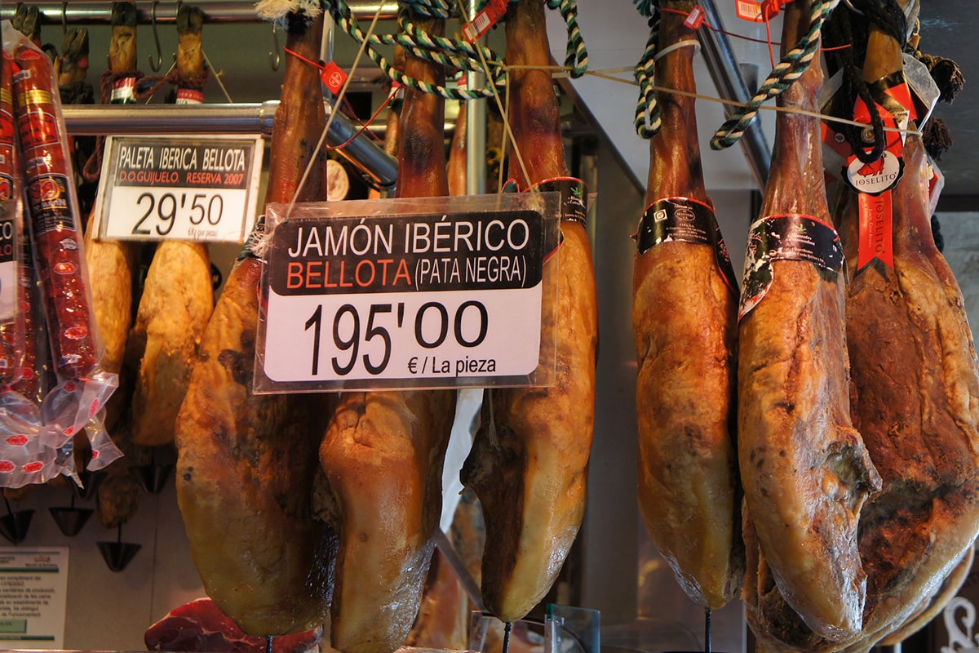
the black and gold ham label at <785, 249> distance from viewpoint (meters): 1.47
the white plastic price holder at <410, 295> distance from lens (meters): 1.47
the white label on ham at <178, 187> or the red chorizo sausage at <52, 216> in front: red chorizo sausage
farther from camera (the point at <351, 475> vs the point at <246, 46>): point at <246, 46>
